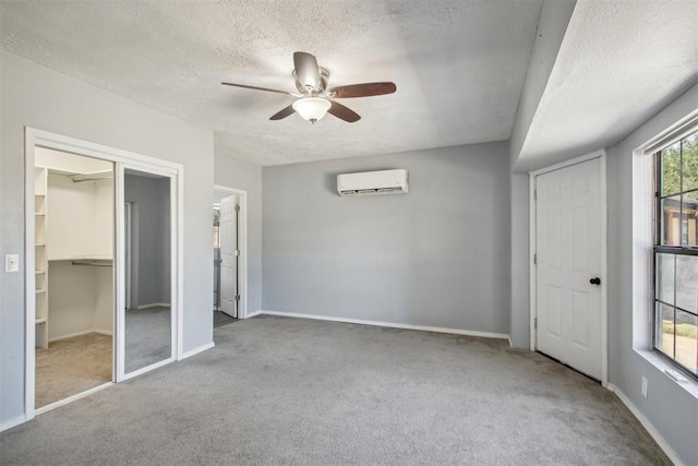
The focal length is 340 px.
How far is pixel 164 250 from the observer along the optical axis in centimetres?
331

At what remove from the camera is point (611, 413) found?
2.37 meters

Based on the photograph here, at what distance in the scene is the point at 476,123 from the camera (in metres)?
3.49

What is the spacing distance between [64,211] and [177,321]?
7.34ft

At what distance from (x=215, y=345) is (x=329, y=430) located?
218 centimetres

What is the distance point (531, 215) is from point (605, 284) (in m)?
1.11

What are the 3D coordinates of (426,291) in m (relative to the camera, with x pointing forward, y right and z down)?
(4.49, 1.04, 0.79)

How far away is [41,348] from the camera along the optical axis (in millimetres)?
3625

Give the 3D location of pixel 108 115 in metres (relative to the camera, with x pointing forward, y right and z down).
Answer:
(2.76, -1.98, -0.97)

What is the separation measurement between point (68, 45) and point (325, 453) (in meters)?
2.94

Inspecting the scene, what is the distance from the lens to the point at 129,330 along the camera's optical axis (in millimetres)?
2959

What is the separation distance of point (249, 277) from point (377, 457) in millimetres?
3852

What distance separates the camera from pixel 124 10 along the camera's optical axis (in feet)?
5.79

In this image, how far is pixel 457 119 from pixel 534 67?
1353 mm

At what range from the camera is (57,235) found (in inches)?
159

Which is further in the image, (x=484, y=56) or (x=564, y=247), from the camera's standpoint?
(x=564, y=247)

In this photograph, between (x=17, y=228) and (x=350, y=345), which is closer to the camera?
(x=17, y=228)

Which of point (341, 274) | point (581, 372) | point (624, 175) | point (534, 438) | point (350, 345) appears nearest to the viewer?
point (534, 438)

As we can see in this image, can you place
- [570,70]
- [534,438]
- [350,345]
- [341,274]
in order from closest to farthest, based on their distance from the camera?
[570,70] < [534,438] < [350,345] < [341,274]

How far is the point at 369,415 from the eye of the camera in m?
2.35

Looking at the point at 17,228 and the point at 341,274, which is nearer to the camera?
the point at 17,228

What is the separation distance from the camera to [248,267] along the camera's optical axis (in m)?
5.26

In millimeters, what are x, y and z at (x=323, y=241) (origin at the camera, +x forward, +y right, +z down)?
(5152, -393, 134)
